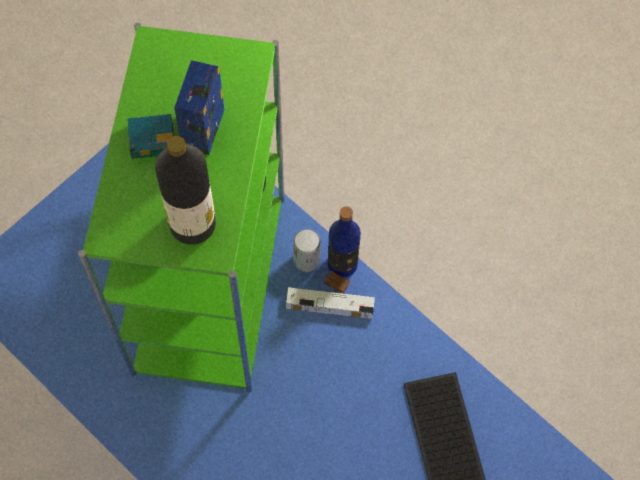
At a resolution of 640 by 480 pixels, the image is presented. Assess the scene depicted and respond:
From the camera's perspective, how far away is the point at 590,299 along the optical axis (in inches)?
156.46

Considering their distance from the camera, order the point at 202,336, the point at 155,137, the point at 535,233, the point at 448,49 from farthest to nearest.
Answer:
the point at 448,49
the point at 535,233
the point at 202,336
the point at 155,137

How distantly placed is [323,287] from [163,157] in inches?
41.13

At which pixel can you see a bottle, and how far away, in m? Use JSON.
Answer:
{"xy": [186, 191], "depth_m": 2.043}

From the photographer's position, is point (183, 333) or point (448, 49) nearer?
point (183, 333)

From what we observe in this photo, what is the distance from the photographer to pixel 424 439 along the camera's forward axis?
2.820 m

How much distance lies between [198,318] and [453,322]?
1.439 meters

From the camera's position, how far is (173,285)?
246.4 centimetres

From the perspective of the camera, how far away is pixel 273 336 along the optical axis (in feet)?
9.641

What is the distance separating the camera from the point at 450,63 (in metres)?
4.342

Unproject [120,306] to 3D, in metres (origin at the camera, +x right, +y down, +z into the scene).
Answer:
(-0.493, 0.164, 2.966)

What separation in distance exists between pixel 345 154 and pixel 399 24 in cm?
57.8

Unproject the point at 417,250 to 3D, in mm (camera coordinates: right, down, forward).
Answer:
(328, 35, 4040)

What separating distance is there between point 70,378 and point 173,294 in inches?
22.52

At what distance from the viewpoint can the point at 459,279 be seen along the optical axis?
399.8 centimetres

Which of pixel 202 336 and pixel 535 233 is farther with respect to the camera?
pixel 535 233

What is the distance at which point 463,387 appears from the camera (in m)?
2.891

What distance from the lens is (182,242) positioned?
224.3 cm
